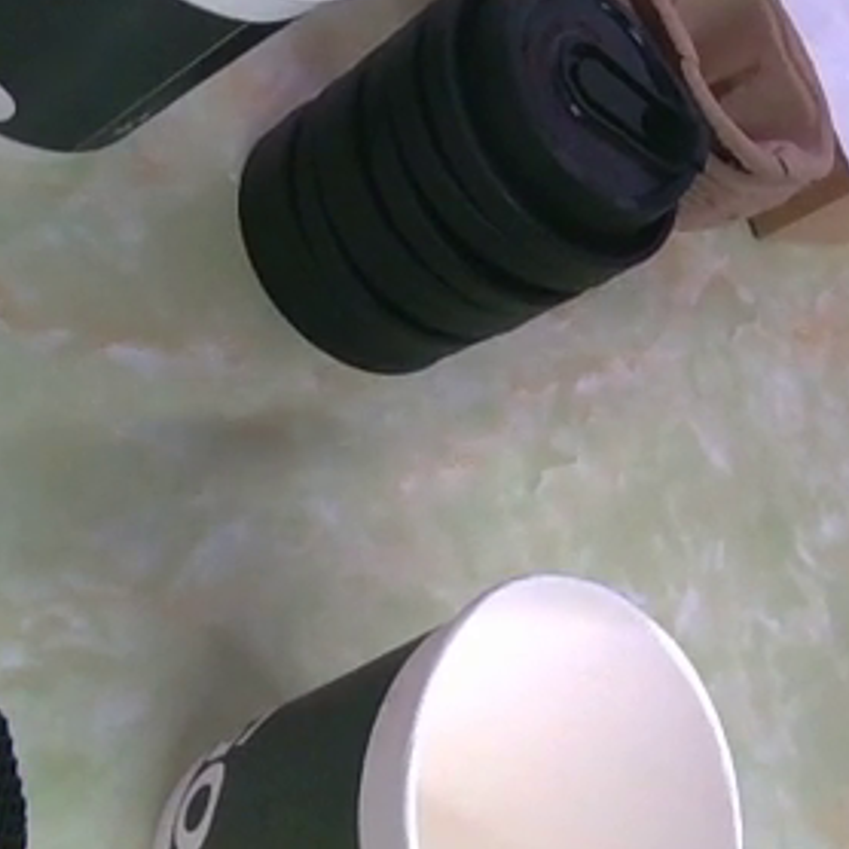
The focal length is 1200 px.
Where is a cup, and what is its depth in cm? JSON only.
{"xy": [520, 780], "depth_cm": 26.7}
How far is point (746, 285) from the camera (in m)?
0.552
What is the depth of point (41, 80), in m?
0.272
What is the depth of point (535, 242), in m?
0.301
